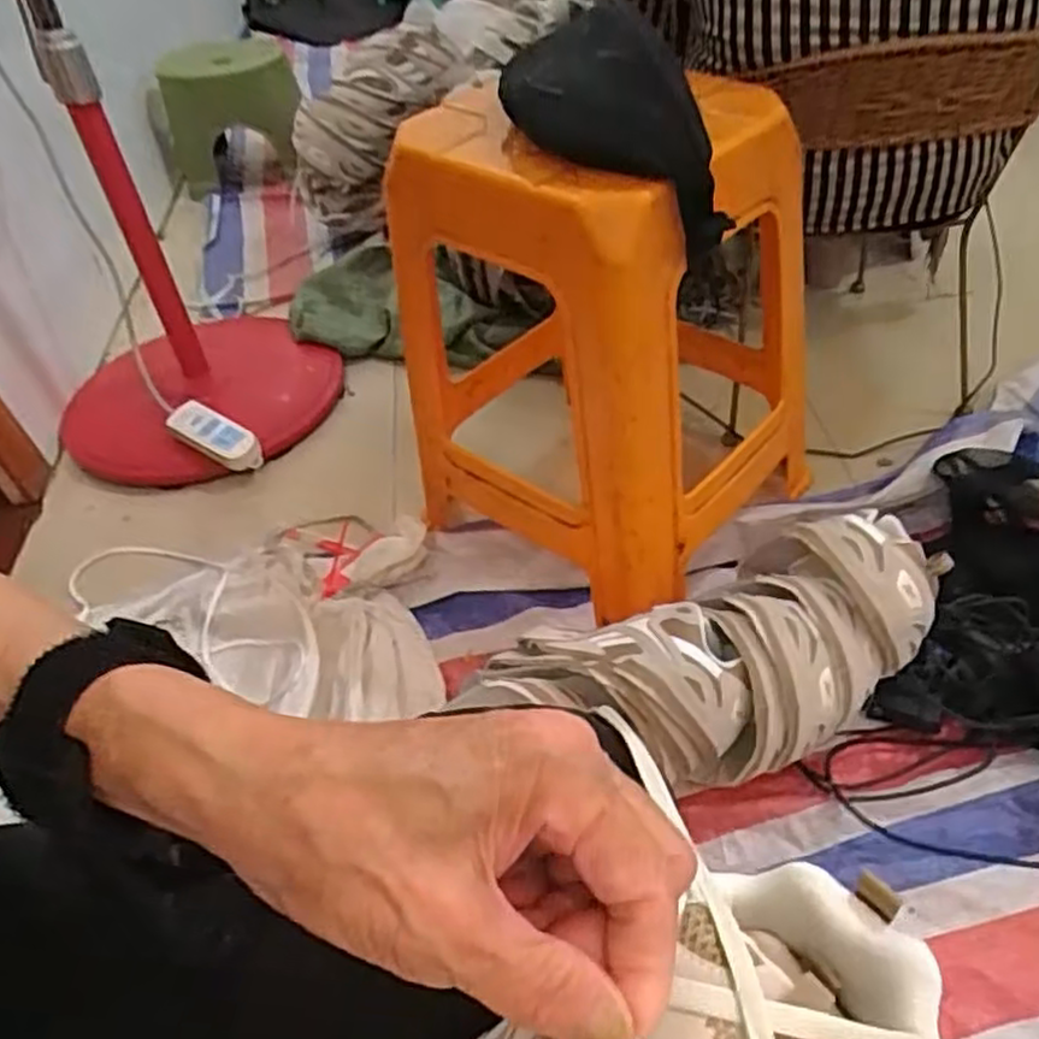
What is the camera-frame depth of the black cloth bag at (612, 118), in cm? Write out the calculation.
Opposite edges: (524, 45), (720, 241)
True size across the view ≈ 23.6 cm
Size in pixels = √((720 - 524)² + (241 - 45)²) = 277 px
Focal length ≈ 840 px
Distance = focal length · true size / size in pixels = 840 · 23.6 / 277 = 71.6 cm
